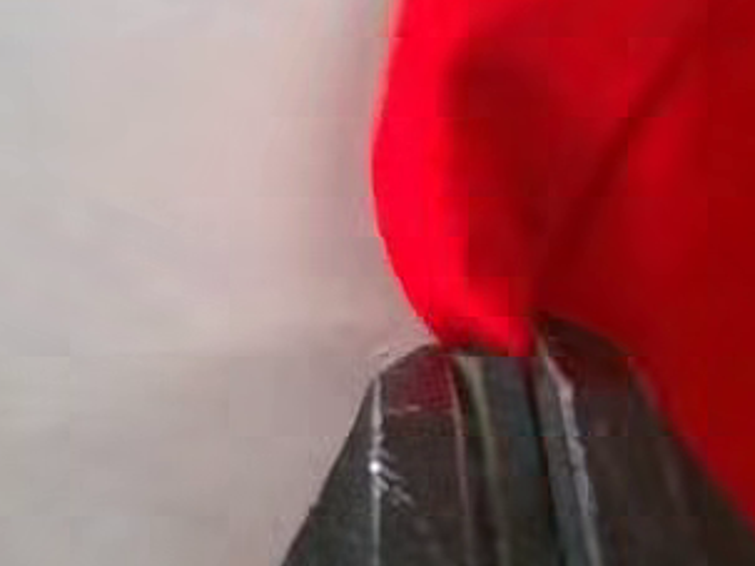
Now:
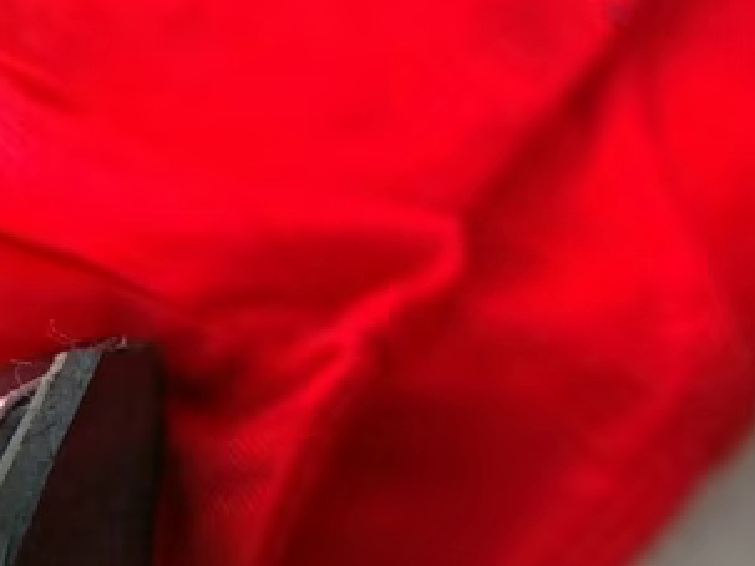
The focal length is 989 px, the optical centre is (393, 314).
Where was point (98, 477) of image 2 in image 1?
on the gripper
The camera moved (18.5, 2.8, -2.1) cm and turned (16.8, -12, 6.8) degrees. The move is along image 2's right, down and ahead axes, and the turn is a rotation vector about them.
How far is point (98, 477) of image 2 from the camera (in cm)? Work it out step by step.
In image 1: it moves with the camera, so can't triangulate
Depth ≈ 7.4 cm
